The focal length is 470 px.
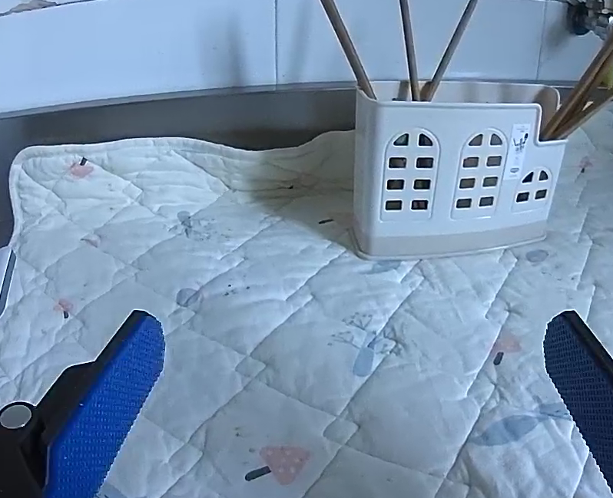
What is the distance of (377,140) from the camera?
1.151 ft

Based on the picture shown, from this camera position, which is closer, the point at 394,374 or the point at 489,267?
the point at 394,374

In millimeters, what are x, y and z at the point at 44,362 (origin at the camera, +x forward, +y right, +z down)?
(301, -190, 88)

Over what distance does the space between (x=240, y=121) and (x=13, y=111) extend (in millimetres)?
261

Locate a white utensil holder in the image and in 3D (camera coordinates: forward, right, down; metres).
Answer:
[456, 183], at (0.372, 0.123, -0.053)

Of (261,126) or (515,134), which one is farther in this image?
(261,126)

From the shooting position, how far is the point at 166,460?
246 mm

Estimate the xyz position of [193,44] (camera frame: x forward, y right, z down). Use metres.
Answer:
(0.439, -0.118, -0.203)

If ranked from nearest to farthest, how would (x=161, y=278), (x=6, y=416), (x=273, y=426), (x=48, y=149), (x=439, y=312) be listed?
(x=6, y=416) < (x=273, y=426) < (x=439, y=312) < (x=161, y=278) < (x=48, y=149)

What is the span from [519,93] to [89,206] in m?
0.447

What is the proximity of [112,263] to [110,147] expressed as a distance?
0.409 feet

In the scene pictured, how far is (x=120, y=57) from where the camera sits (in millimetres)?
431

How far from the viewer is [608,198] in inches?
19.06

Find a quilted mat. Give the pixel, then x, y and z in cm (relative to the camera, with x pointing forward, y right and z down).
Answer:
[349,375], at (30.2, 2.7, 8.3)

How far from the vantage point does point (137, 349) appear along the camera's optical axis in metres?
0.103

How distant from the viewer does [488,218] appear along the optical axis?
1.299 feet

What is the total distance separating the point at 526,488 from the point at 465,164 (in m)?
0.250

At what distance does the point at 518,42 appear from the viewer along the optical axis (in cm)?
49.1

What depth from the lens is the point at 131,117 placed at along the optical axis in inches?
17.67
